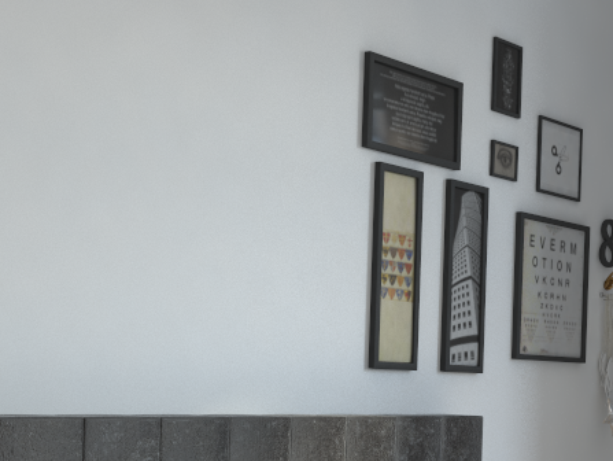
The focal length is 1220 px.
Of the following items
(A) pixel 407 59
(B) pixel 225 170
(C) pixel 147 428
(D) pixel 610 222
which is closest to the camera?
(C) pixel 147 428

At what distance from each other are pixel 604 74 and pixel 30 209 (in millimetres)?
2089

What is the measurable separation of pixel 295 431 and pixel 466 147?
107 cm

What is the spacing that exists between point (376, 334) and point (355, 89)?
0.59 m

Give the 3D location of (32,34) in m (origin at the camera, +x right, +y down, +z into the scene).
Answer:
(-0.50, -0.35, 2.35)

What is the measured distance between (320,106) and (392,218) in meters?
0.34

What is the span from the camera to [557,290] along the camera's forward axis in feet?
11.6

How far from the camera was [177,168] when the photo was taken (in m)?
2.57

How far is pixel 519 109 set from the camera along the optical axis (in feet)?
11.2

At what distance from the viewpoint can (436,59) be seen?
10.5 ft

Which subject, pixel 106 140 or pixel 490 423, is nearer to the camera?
pixel 106 140

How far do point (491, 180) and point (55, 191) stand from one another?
4.52ft

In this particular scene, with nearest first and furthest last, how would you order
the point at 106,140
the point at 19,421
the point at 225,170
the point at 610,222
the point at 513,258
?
1. the point at 19,421
2. the point at 106,140
3. the point at 225,170
4. the point at 513,258
5. the point at 610,222

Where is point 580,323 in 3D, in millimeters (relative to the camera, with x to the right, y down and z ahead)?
(826, 275, 3605)

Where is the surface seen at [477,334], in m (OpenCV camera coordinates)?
(0.46, 0.28, 3.23)

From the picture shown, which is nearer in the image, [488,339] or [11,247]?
[11,247]

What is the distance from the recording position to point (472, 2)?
3311mm

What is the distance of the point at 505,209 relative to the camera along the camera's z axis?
11.1 ft

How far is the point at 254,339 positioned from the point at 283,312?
107mm

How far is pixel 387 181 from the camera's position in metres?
3.01

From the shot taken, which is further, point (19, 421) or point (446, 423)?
point (446, 423)

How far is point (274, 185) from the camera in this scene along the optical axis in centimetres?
276

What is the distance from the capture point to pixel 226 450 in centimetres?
240
